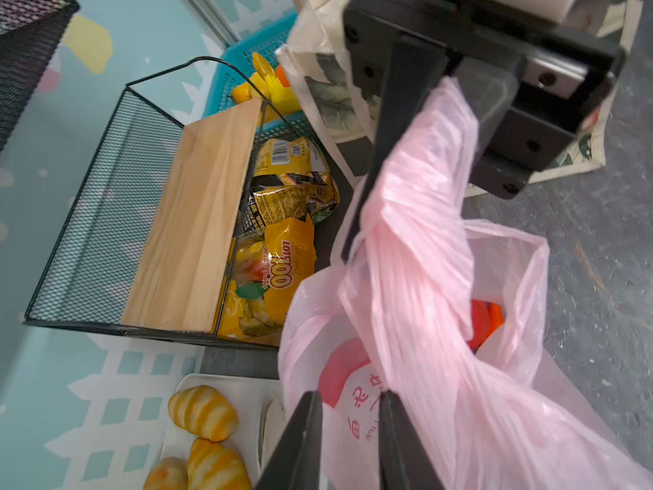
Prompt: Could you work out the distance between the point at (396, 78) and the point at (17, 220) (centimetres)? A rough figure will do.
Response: 48 cm

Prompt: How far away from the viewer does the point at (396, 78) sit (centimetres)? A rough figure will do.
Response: 10 cm

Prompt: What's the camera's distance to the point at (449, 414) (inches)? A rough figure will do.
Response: 3 in

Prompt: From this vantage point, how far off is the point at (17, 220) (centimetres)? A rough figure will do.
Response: 38 cm

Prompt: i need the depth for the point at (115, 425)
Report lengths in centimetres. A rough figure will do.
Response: 45 cm

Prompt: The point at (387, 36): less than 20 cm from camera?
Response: yes

